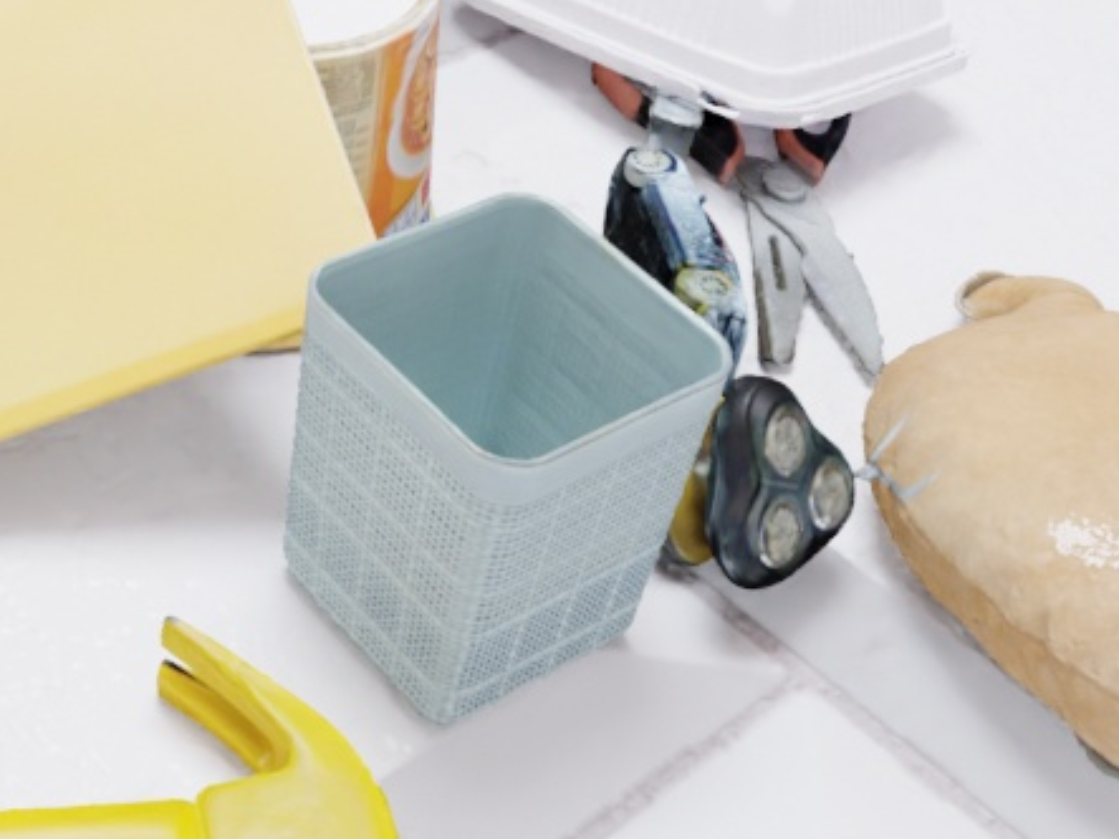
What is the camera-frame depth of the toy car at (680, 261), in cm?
78.2
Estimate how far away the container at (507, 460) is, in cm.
64.9
